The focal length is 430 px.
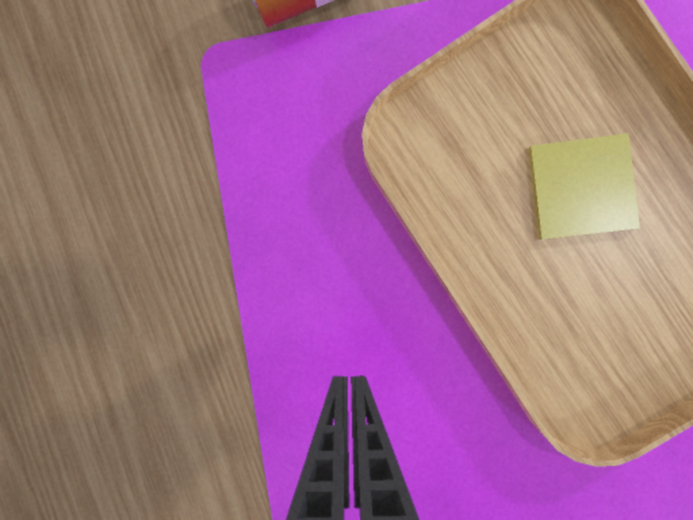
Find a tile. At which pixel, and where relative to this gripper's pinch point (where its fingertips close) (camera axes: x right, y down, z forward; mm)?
(584, 186), offset (126, -75, 103)

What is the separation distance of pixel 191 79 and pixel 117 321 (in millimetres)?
150

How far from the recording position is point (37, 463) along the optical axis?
25.8 centimetres

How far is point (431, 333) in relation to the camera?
0.241m

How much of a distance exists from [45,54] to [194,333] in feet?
0.628

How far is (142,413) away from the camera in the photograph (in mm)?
254

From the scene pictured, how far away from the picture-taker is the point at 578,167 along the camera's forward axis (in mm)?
229

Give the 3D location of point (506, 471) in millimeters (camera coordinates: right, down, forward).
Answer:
(89, 118, 238)

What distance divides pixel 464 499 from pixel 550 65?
9.64 inches

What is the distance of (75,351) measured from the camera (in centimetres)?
25.7

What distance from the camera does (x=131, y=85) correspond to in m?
0.255

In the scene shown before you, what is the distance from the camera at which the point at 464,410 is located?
0.787ft

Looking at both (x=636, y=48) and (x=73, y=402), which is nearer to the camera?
(x=636, y=48)

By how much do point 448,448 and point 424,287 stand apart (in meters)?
0.092

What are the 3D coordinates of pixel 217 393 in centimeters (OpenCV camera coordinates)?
(-7.6, 7.8, 25.1)

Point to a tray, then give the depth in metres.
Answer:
(477, 214), 0.237 metres

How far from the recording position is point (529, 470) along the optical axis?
23.8 centimetres
